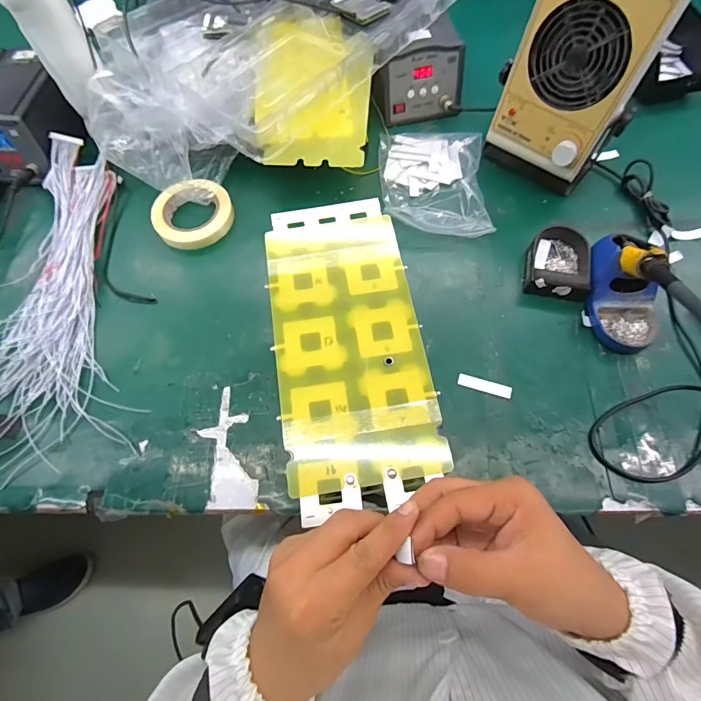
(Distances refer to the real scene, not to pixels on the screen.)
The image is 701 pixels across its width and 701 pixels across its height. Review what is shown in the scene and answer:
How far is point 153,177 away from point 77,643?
1105 millimetres

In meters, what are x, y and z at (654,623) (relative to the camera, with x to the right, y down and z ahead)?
(0.181, 0.162, 0.248)

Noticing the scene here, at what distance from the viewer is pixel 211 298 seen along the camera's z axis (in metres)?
0.578

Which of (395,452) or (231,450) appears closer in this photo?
(395,452)

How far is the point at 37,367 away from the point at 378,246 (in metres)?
0.461

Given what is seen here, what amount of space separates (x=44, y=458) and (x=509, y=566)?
523 millimetres

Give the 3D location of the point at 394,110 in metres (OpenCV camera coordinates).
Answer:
(0.071, -0.389, 0.675)

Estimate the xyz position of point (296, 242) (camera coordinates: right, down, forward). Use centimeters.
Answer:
(-5.7, -11.4, 44.1)

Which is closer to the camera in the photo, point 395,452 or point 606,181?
point 395,452

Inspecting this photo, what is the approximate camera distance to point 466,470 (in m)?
0.475

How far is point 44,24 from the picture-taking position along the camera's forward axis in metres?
0.537

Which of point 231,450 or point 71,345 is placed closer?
point 231,450

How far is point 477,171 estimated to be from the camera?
62.6cm

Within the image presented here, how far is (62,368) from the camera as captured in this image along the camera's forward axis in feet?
1.747

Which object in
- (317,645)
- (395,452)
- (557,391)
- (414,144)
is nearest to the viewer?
(317,645)

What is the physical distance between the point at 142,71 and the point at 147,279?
0.970 ft

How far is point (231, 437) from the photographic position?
1.650 feet

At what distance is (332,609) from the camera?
0.228 meters

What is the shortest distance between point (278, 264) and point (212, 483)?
26.1cm

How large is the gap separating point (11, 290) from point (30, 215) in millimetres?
140

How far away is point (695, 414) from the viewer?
1.607ft

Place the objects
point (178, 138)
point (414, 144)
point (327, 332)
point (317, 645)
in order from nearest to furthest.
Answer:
1. point (317, 645)
2. point (327, 332)
3. point (178, 138)
4. point (414, 144)

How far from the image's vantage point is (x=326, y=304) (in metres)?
0.412
